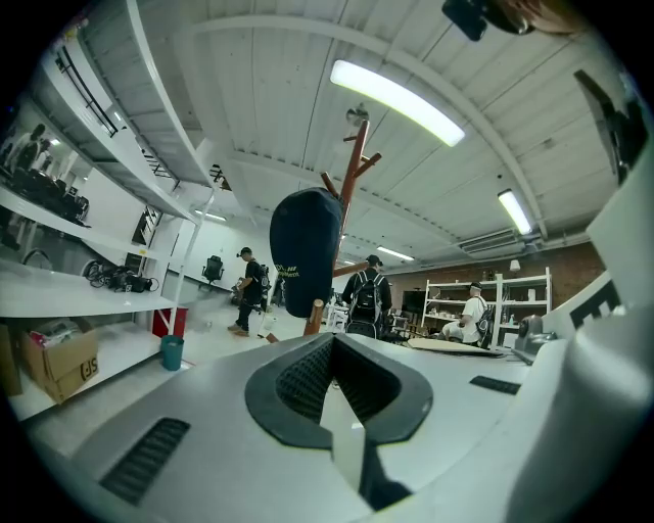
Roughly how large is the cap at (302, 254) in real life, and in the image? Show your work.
Real span ≈ 25.2 cm
Endpoints: (297, 315), (309, 189)
Span in pixels = √((309 − 297)² + (315 − 189)²) = 127 px
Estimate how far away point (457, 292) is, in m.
3.135
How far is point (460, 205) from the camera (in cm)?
197.6
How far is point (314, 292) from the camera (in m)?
0.279
